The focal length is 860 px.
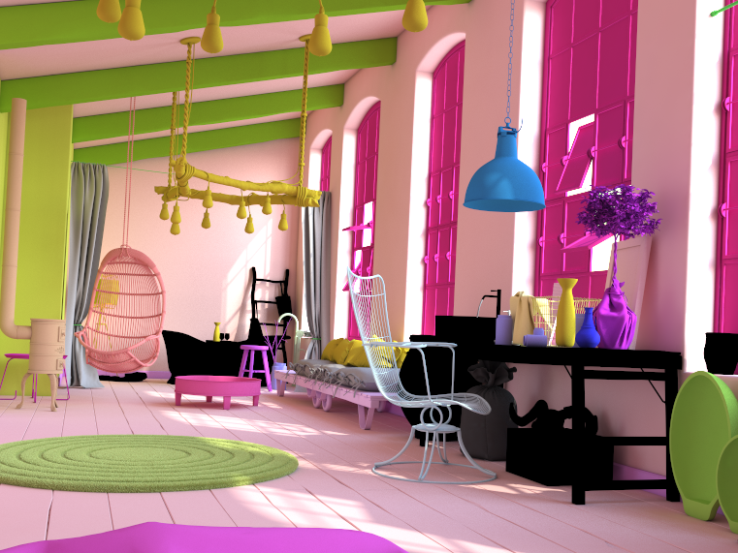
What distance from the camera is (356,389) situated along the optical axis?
7.54 meters

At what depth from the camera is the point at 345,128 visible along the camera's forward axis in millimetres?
11486

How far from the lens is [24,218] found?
30.3 ft

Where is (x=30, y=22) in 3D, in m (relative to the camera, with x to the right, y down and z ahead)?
(-2.51, -1.88, 6.52)

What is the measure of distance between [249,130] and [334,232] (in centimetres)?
265

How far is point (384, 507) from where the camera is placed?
162 inches

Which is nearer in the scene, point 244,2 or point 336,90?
point 244,2

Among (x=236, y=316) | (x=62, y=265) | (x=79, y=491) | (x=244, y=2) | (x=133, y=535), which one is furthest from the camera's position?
(x=236, y=316)

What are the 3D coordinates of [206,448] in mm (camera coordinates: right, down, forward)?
(-1038, 1101, 5475)

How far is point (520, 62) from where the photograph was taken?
680 centimetres

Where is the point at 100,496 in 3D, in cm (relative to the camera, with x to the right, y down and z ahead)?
(-129, 106, 414)

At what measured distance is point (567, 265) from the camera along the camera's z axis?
632 centimetres

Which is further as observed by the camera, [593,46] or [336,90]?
[336,90]

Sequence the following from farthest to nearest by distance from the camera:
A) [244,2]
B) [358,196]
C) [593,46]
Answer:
1. [358,196]
2. [244,2]
3. [593,46]

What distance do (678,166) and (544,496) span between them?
2.01 meters

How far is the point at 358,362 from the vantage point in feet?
28.4

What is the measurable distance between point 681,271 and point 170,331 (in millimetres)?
8156

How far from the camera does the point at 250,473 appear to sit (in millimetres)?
4667

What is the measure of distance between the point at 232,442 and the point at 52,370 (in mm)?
2783

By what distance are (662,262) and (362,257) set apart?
6367 mm

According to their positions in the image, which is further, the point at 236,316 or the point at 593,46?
the point at 236,316

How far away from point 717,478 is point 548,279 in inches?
110

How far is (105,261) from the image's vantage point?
30.1 ft
